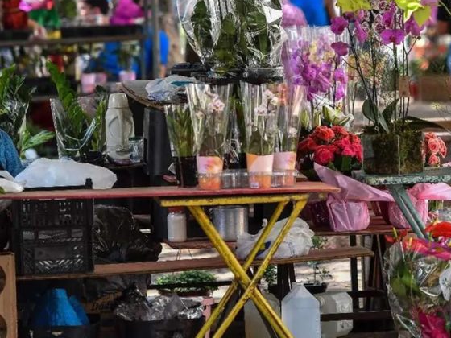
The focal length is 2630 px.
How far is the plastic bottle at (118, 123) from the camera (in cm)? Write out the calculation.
Edges: (119, 92), (119, 162)
True span ≈ 31.6 cm
Span in the image = 162 − 92 = 70 px
Depth = focal length × true span / span in the image = 2630 × 31.6 / 70 = 1187.3 cm
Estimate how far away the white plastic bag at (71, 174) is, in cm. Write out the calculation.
Edges: (14, 177), (116, 179)
True span ≈ 39.5 cm
Span in the image = √((116 − 14)² + (179 − 177)²) = 102 px
Depth = focal length × true span / span in the image = 2630 × 39.5 / 102 = 1018.5 cm
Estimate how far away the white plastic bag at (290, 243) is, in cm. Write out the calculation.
Edges: (236, 246), (314, 233)
True span ≈ 32.1 cm
Span in the image = √((314 − 236)² + (246 − 233)²) = 79 px
Depth = focal length × true span / span in the image = 2630 × 32.1 / 79 = 1068.6 cm
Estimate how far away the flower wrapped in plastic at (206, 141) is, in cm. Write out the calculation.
Edges: (208, 84), (208, 188)
True span ≈ 38.4 cm
Span in the image = 188 − 84 = 104 px
Depth = focal length × true span / span in the image = 2630 × 38.4 / 104 = 971.1 cm
